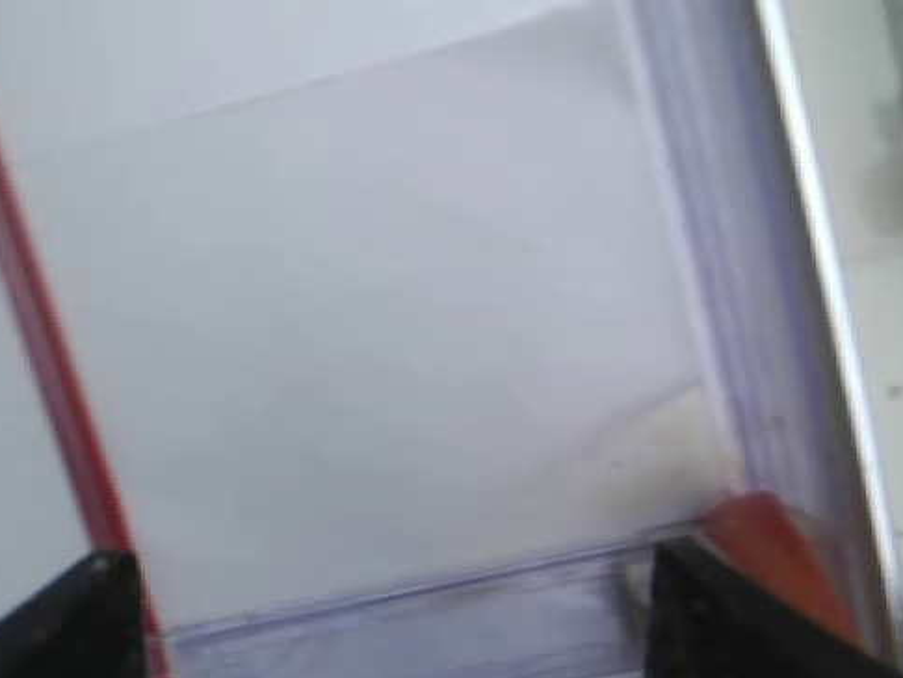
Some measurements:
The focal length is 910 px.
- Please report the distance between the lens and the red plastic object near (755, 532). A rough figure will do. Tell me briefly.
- Somewhere near 20 centimeters.
